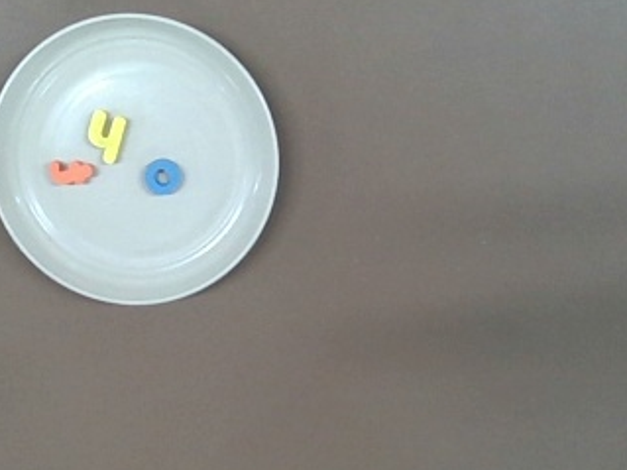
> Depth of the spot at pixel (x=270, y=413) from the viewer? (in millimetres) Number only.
586
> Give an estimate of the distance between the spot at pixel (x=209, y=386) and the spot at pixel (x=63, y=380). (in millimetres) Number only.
112
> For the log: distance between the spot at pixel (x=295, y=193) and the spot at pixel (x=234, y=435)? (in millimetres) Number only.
196
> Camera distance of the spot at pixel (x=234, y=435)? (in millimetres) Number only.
587
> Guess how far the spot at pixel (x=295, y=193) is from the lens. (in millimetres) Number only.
550
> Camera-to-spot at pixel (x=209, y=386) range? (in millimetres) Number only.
576
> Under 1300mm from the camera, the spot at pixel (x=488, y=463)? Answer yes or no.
Yes
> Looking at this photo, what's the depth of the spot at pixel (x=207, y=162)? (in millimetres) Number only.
533
